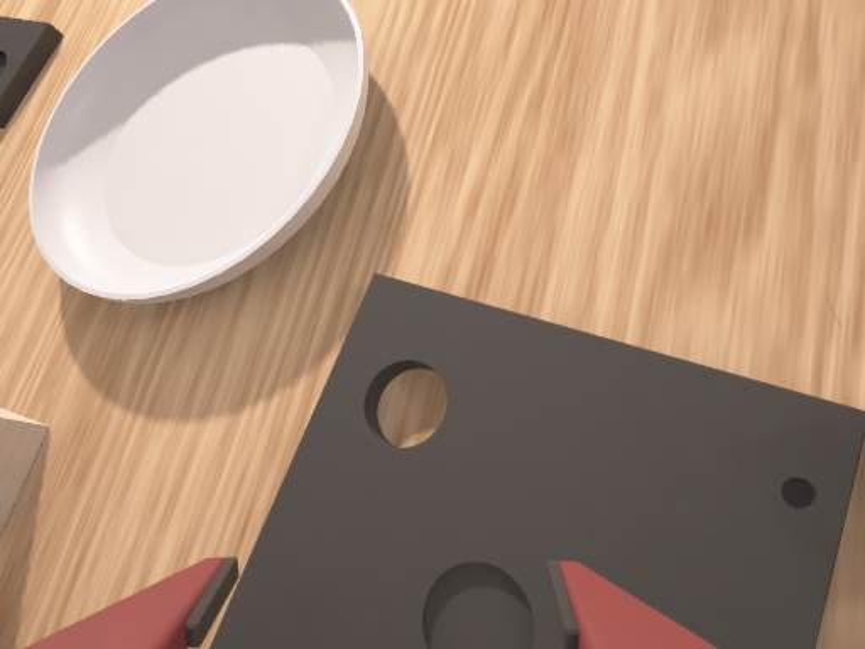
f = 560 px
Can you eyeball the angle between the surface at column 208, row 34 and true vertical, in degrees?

68

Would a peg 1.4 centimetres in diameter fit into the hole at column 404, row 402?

Yes.

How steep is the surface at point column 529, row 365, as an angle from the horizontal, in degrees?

0

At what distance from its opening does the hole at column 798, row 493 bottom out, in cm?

0.3

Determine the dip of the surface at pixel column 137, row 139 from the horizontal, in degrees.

0

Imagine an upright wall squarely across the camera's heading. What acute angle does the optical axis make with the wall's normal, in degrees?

64

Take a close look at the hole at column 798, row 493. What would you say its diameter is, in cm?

0.7

